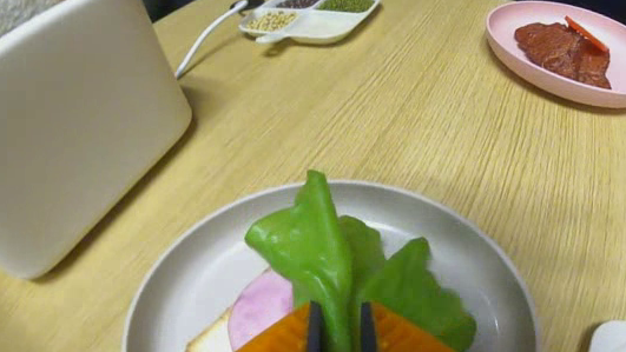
> Report the point-to-point distance between the round plate seen at (185, 279) and the toaster seen at (39, 121). (Unit: cm) Digits only.
13.7
> Which is closer: the toaster seen at (39, 121), the surface at (244, 320)?
surface at (244, 320)
> Depth of the surface at (313, 126) from the viewer? (Unit: cm) Digits only.
30.6
> Is the round plate seen at (185, 279) farther from the camera than the surface at (524, 6)?
no
